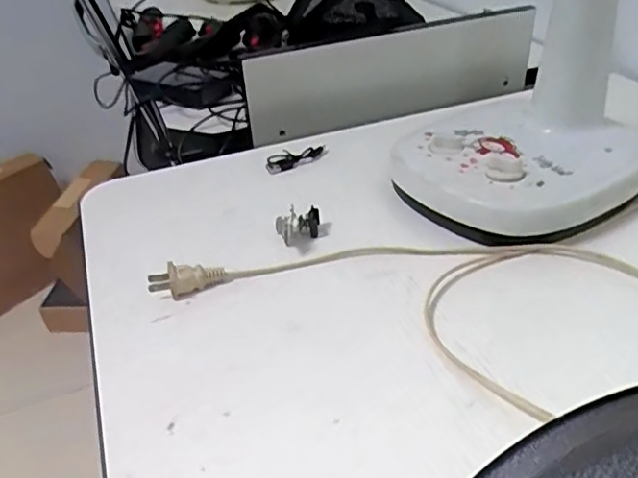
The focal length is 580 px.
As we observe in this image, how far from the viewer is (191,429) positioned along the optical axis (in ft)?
1.104

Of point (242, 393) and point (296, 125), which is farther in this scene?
point (296, 125)

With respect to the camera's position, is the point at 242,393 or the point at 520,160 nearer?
the point at 242,393

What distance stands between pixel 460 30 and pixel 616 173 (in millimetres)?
335

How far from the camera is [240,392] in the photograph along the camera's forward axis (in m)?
0.355

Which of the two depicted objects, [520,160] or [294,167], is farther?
[294,167]

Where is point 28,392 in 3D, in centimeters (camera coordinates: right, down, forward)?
(-65.0, 34.3, 129.2)

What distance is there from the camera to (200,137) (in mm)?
682

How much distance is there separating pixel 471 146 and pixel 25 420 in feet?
3.859

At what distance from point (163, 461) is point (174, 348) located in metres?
0.088

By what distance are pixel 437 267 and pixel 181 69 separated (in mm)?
482

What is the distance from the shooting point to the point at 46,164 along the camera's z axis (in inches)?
57.91

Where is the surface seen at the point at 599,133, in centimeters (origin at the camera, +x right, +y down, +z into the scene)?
(25.2, -9.5, 51.9)

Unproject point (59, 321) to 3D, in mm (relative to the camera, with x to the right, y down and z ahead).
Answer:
(-622, 197, 1383)

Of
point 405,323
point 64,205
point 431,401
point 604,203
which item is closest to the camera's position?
point 431,401

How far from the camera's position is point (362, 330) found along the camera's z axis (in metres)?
0.391

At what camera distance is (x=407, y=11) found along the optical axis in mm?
884

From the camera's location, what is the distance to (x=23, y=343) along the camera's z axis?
139.4 cm

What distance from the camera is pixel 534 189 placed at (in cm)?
45.0

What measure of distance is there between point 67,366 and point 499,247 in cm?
117.1

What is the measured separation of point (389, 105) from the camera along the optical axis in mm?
758

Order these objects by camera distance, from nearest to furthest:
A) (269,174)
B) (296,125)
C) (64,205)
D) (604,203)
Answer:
(604,203) < (269,174) < (296,125) < (64,205)

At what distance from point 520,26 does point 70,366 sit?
45.83 inches
